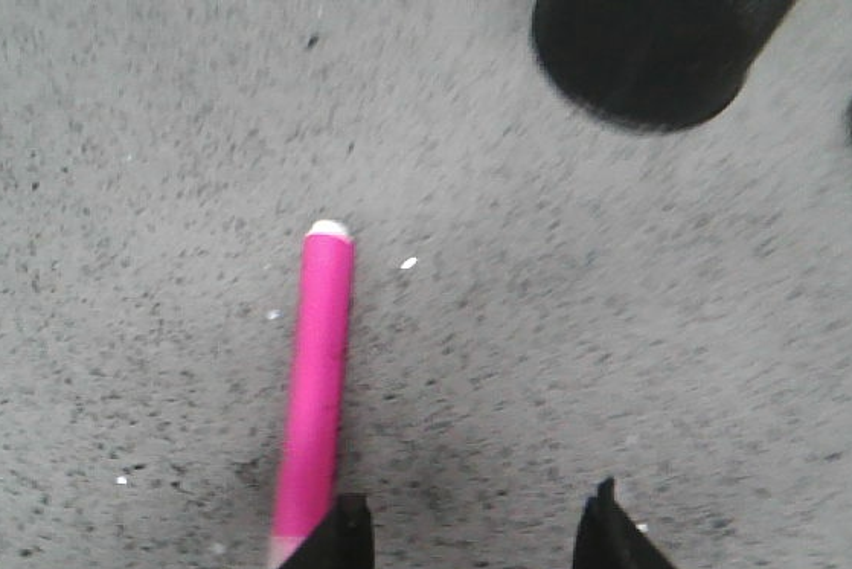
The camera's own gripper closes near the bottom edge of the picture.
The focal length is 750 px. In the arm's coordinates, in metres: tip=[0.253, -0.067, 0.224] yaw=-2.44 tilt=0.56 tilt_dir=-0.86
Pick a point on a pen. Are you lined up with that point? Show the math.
Pen: at (311, 400)
Spot straight below the gripper: (466, 522)
Error right in the picture ≈ -0.048 m
Error up in the picture ≈ 0.034 m
Picture right, in the arm's axes = (cos(yaw), sin(yaw)) = (cos(-2.44), sin(-2.44)) = (-0.764, -0.645)
Picture up, in the arm's axes = (-sin(yaw), cos(yaw)) = (0.645, -0.764)
Move = error right × picture right + error up × picture up = -0.048 × (-0.764, -0.645) + 0.034 × (0.645, -0.764) = (0.059, 0.005) m
Target = tip + move = (0.253, -0.067) + (0.059, 0.005) = (0.312, -0.062) m
Distance to move = √(0.059² + 0.005²) = 0.059 m
Lined up (within 0.02 m)? 0.059 ≥ 0.02, so no
